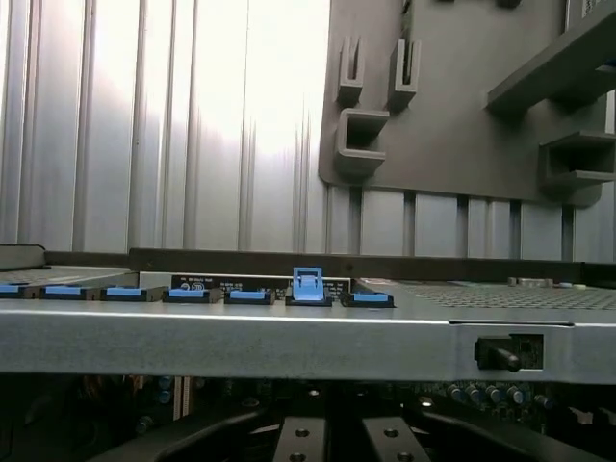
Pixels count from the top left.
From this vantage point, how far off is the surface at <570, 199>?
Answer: The depth is 27.7 centimeters.
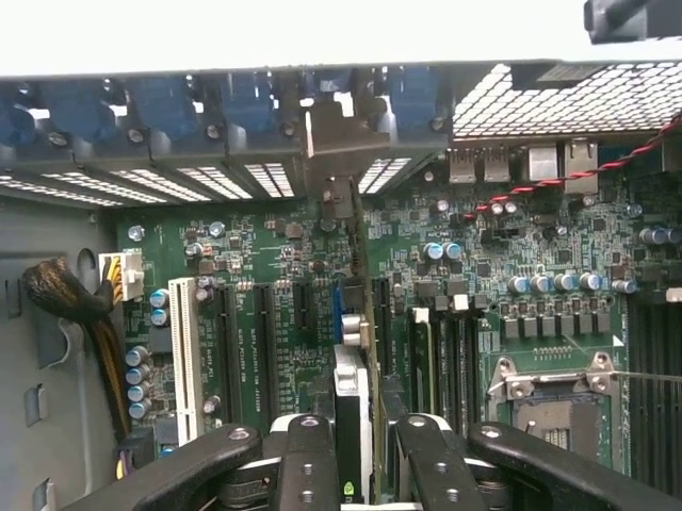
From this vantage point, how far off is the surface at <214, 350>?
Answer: The depth is 22.2 centimeters.
